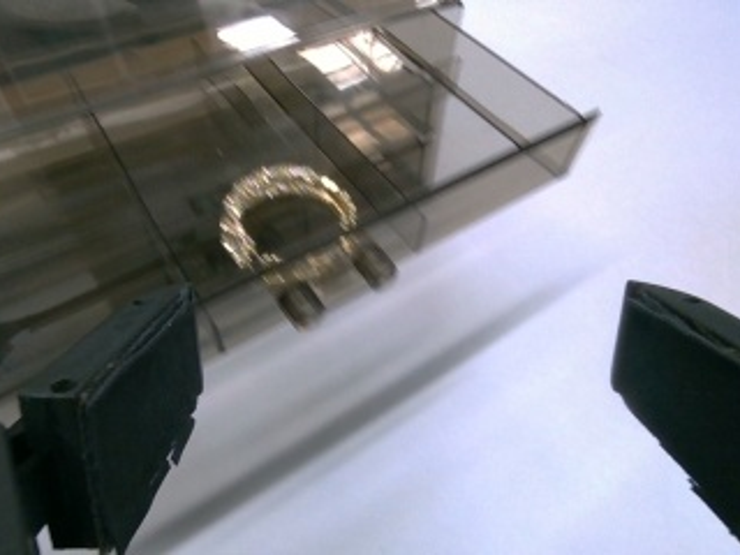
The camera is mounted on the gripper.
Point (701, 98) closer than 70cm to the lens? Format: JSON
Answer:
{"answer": true}
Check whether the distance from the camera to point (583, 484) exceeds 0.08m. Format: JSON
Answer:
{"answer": true}
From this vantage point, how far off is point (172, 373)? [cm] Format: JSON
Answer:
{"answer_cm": 8.0}
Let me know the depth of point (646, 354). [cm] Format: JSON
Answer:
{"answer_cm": 8.5}
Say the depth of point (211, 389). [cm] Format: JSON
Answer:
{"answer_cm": 21.0}
